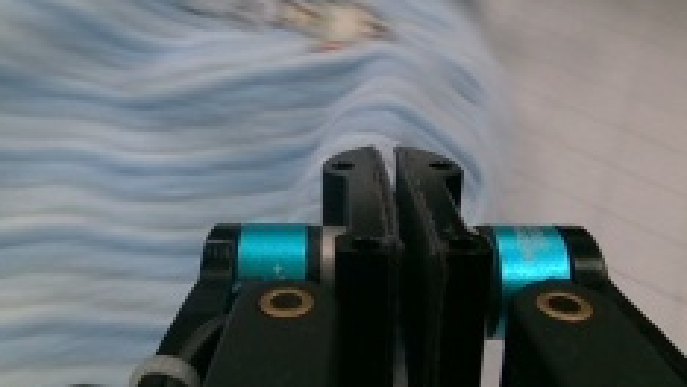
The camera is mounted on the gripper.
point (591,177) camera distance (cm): 20.1
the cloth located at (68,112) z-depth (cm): 17.7
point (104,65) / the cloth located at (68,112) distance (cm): 2.1
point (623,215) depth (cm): 19.1
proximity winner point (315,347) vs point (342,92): point (315,347)
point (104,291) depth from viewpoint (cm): 13.0
